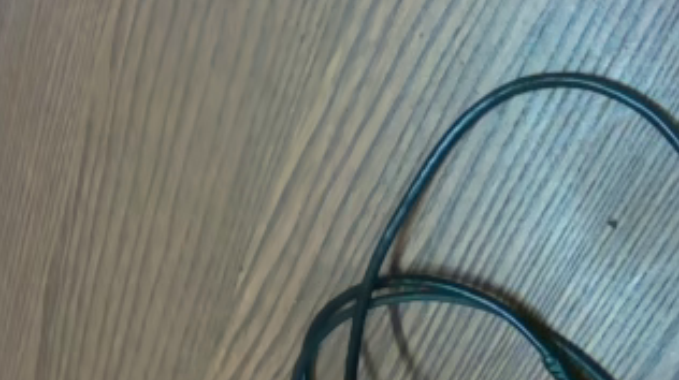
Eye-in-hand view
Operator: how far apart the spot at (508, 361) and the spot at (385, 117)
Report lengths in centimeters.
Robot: They're about 10.6 centimeters apart.
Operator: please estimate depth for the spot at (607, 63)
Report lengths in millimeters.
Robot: Maybe 228 millimeters.
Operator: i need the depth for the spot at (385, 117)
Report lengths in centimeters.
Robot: The depth is 27.5 centimeters.
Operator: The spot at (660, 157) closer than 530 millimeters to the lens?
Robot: yep
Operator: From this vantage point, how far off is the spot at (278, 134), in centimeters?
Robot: The depth is 30.4 centimeters.
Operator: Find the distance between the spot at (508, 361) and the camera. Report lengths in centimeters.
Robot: It's 25.8 centimeters away.
